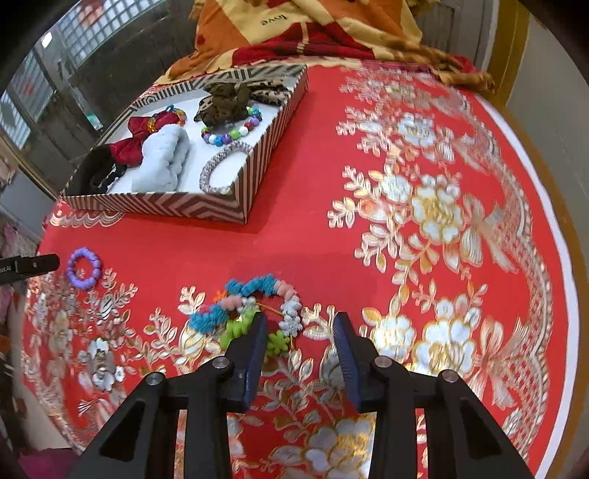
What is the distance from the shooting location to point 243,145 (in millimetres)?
181

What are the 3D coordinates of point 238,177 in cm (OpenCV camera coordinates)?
(-3.5, -5.0, 12.7)

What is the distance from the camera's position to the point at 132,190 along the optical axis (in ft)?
0.516

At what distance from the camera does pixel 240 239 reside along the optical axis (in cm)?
15.6

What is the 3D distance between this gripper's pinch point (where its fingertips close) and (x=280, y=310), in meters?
0.014

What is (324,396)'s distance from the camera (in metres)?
0.112

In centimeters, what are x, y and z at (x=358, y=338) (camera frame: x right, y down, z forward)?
(2.8, 3.4, 9.5)

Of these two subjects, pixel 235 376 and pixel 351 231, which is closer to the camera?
pixel 235 376

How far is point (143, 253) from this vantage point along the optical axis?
0.163m

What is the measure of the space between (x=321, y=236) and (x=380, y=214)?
1.83 inches

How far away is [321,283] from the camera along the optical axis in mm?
138

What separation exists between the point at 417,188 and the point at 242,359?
0.566ft

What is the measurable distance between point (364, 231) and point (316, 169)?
68mm

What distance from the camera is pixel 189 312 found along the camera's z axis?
13.9 centimetres

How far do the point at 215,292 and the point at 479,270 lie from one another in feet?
0.618

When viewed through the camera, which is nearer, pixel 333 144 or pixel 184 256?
pixel 184 256

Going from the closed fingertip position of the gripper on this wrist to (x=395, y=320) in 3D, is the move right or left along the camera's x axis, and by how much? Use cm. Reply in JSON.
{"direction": "right", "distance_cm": 5.8}

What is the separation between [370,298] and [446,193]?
116mm

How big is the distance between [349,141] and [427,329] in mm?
171

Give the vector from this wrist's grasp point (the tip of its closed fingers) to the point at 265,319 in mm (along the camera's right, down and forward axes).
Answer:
(-17, -7, -14)

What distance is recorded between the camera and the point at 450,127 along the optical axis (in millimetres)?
191

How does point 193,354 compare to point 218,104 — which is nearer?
point 193,354

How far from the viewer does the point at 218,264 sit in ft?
0.495

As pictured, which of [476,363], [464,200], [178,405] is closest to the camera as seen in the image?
[178,405]

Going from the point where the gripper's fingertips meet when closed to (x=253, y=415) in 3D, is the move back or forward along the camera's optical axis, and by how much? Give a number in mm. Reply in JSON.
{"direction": "back", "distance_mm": 19}

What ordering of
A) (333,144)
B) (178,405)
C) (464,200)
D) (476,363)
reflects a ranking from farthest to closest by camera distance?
(333,144)
(464,200)
(476,363)
(178,405)

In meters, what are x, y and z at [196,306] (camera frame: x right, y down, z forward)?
(-0.068, 0.030, 0.140)
